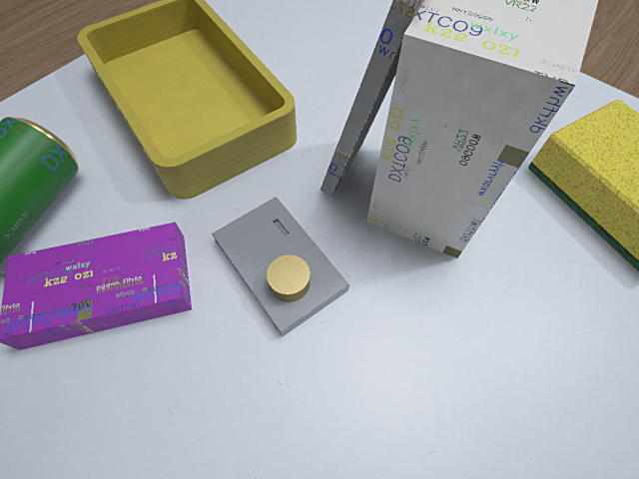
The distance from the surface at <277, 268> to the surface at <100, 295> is 10.4cm.
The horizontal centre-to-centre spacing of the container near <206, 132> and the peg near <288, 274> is 19.0cm.
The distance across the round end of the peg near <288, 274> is 2.6cm.
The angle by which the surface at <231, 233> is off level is 0 degrees.
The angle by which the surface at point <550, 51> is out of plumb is 90 degrees.
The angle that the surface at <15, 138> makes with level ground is 18 degrees.
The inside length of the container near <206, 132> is 16.3cm.
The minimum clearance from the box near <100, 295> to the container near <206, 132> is 3.2cm.
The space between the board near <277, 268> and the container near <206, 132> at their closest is 3.9cm.
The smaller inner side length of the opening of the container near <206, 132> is 9.5cm.
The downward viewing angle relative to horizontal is 61 degrees.
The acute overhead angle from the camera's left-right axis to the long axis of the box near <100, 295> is 14 degrees.
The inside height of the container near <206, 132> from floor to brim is 3.0cm.
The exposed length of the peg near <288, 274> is 1.3cm.
